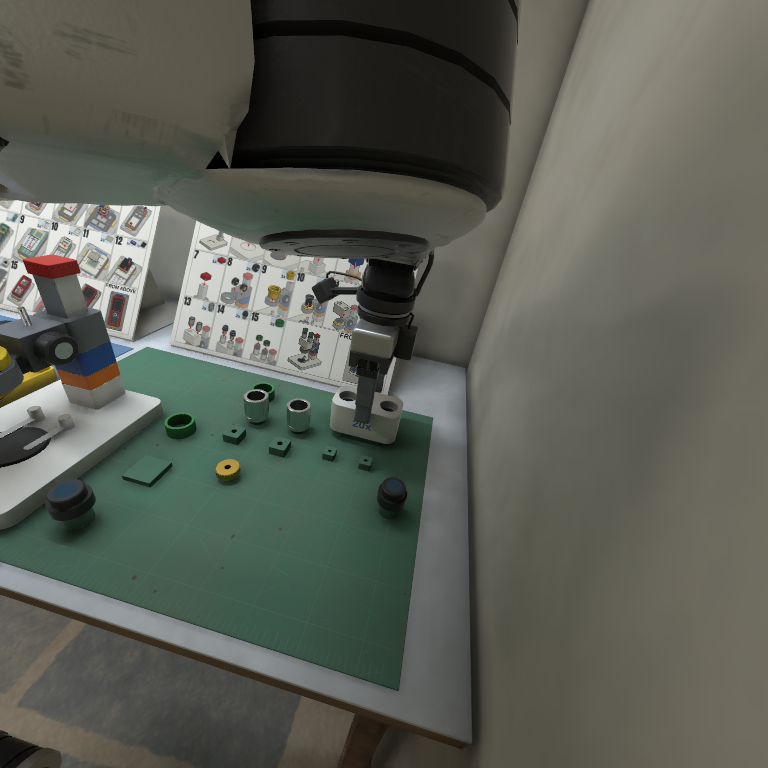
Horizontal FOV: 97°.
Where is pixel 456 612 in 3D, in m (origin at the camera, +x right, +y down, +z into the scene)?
(0.068, 0.214, 0.315)

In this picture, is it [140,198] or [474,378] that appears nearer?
[140,198]

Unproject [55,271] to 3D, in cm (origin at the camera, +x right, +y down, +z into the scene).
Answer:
(-34.2, -11.7, 35.0)

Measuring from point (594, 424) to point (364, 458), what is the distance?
30.2 cm

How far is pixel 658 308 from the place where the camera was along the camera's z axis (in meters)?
0.16

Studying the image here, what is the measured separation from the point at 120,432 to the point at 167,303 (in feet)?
1.60

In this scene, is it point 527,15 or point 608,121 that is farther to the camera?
point 527,15

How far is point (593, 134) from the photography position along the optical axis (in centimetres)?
31.2

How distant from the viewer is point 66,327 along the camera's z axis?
1.216ft

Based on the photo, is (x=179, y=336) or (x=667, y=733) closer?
(x=667, y=733)

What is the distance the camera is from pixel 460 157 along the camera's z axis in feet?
0.21

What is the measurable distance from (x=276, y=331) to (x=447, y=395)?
1.108 ft

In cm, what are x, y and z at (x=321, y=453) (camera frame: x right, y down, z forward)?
(-8.5, 9.5, 45.7)

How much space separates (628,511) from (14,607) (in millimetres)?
1447

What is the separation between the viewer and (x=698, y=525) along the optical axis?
11.6cm

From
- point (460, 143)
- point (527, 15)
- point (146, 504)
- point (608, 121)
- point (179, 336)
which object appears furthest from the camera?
point (179, 336)

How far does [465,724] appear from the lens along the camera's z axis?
25.0 centimetres

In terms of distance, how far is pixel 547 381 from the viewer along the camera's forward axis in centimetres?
27.9

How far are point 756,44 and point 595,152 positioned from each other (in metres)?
0.17

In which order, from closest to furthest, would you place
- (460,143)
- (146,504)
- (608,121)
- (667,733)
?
1. (460,143)
2. (667,733)
3. (608,121)
4. (146,504)

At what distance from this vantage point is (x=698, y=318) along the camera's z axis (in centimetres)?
13.7

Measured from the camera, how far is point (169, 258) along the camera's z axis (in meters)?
0.76

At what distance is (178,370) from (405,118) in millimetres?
621
